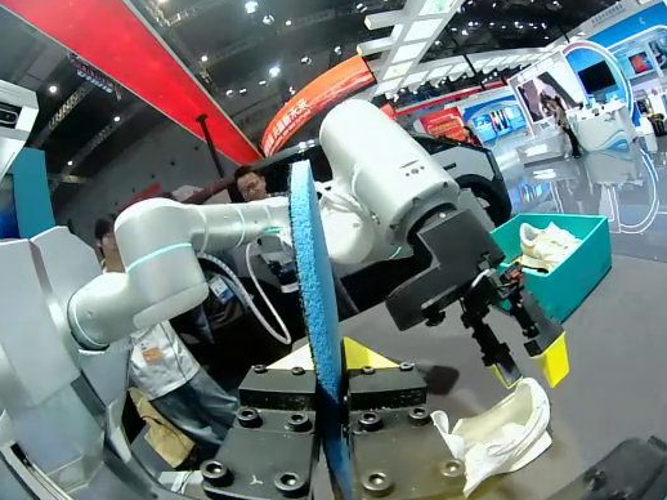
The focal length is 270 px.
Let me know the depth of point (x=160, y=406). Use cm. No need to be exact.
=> Somewhere near 101 centimeters.
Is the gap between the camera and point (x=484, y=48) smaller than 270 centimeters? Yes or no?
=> no
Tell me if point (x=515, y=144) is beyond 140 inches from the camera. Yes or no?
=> yes
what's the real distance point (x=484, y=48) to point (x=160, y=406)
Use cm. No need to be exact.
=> It's about 955 centimeters.
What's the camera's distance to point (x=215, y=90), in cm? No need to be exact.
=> I'd say 532 centimeters.
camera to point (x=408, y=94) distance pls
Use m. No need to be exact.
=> 6.42 meters, roughly.
